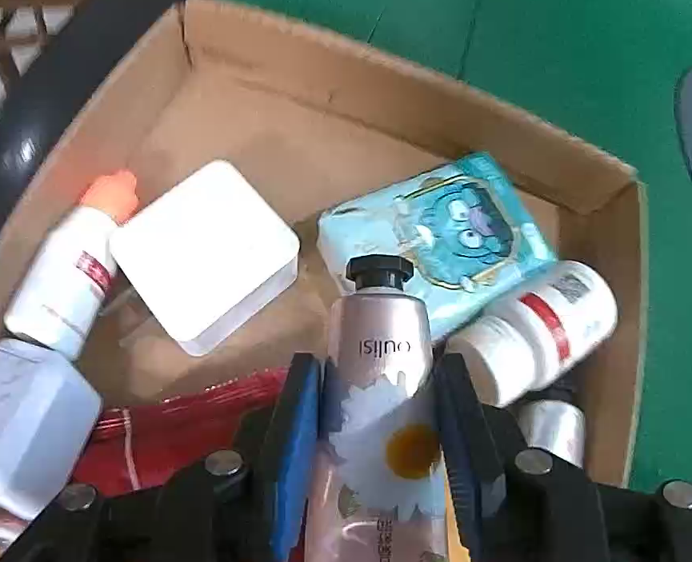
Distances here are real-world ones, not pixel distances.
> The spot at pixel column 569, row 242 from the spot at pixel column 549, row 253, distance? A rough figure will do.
around 4 cm
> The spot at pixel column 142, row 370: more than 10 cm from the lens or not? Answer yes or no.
yes
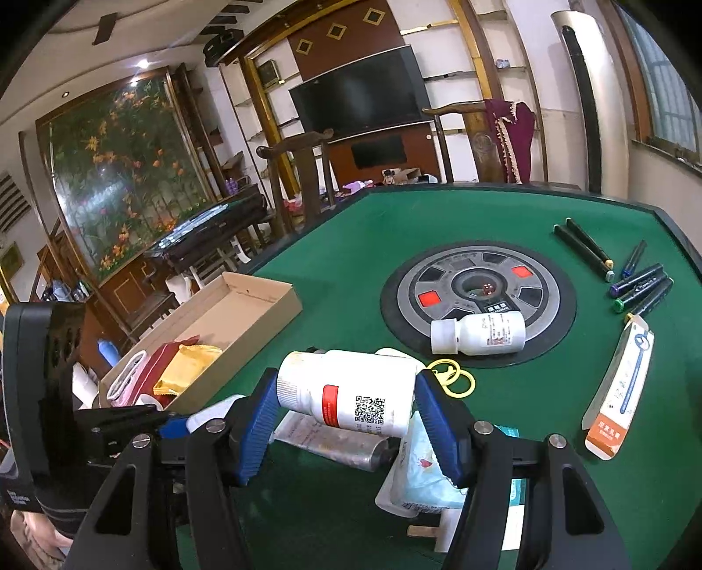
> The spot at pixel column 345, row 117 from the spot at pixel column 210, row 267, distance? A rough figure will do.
around 173 cm
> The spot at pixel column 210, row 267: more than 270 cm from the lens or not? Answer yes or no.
no
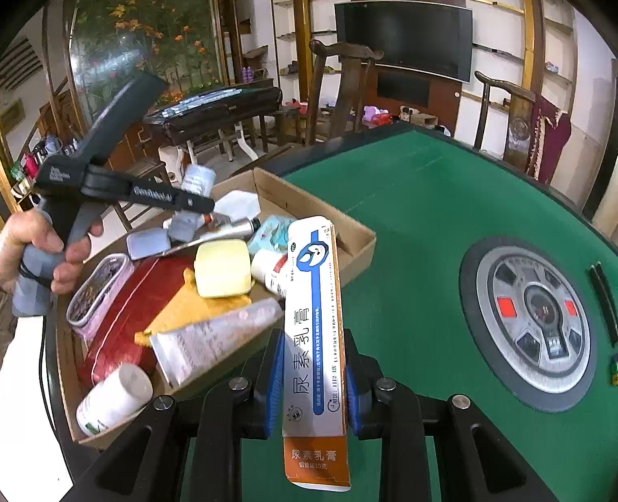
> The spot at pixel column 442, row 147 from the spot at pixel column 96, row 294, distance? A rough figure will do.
around 67 cm
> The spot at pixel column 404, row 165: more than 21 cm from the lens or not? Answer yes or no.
yes
